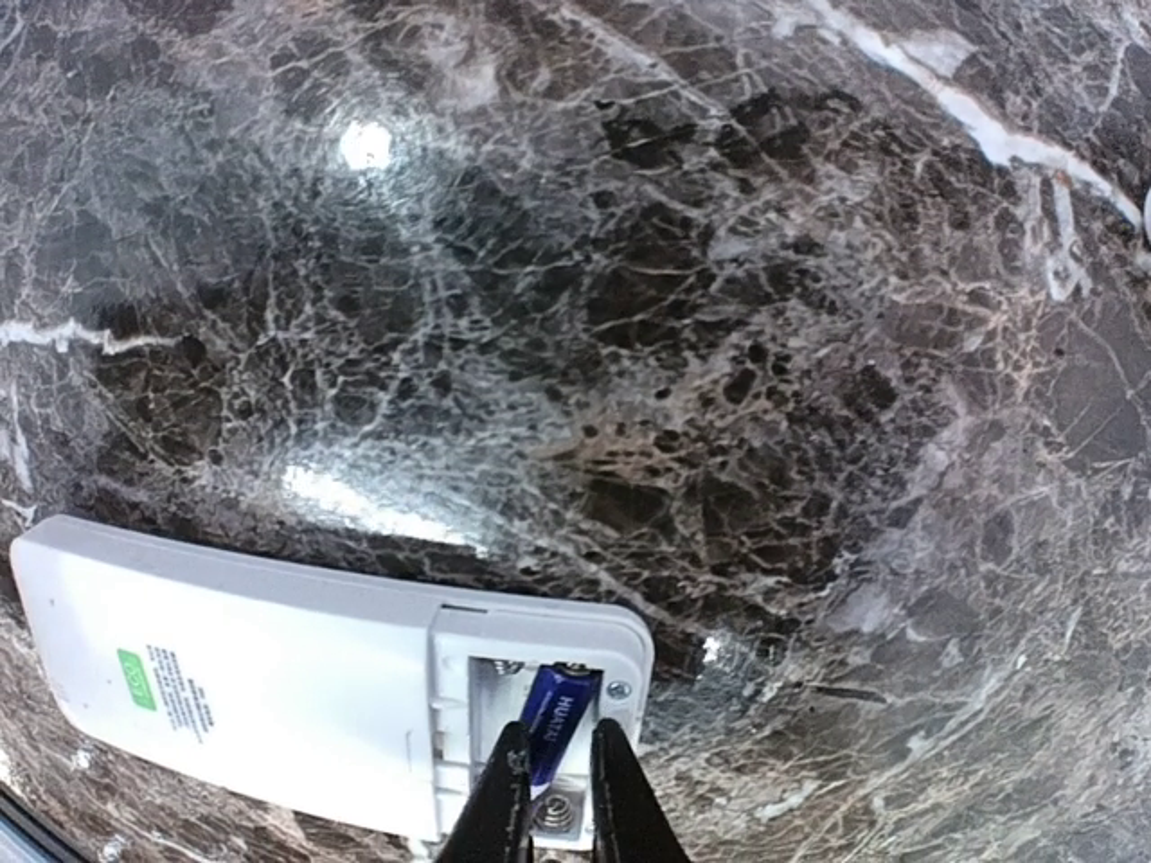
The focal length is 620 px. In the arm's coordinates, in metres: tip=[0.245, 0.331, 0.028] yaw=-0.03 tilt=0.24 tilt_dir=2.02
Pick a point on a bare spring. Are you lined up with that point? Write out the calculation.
Bare spring: at (562, 815)
Going straight down, the gripper lands at: (560, 746)
Offset right in the picture: about 0.000 m
Offset up in the picture: about -0.022 m
Picture right, in the arm's axes = (cos(yaw), sin(yaw)) = (cos(-0.03), sin(-0.03)) = (1.000, -0.030)
Picture up, in the arm's axes = (-sin(yaw), cos(yaw)) = (0.030, 1.000)
Move = offset right * picture right + offset up * picture up = 0.000 * (1.000, -0.030) + (-0.022) * (0.030, 1.000) = (-0.001, -0.022) m
Goal = tip + move = (0.245, 0.331) + (-0.001, -0.022) = (0.244, 0.309) m
Distance to move = sqrt((-0.001)^2 + (-0.022)^2) = 0.022 m
Lined up (within 0.02 m)? 0.022 >= 0.02, so no
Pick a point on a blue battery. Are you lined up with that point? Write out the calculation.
Blue battery: at (562, 718)
Going straight down, the gripper lands at: (560, 746)
Offset right in the picture: about 0.001 m
Offset up in the picture: about 0.006 m
Picture right, in the arm's axes = (cos(yaw), sin(yaw)) = (cos(-0.03), sin(-0.03)) = (1.000, -0.030)
Picture up, in the arm's axes = (-sin(yaw), cos(yaw)) = (0.030, 1.000)
Move = offset right * picture right + offset up * picture up = 0.001 * (1.000, -0.030) + 0.006 * (0.030, 1.000) = (0.001, 0.006) m
Goal = tip + move = (0.245, 0.331) + (0.001, 0.006) = (0.246, 0.337) m
Distance to move = sqrt(0.001^2 + 0.006^2) = 0.006 m
Lined up (within 0.02 m)? 0.006 < 0.02, so yes
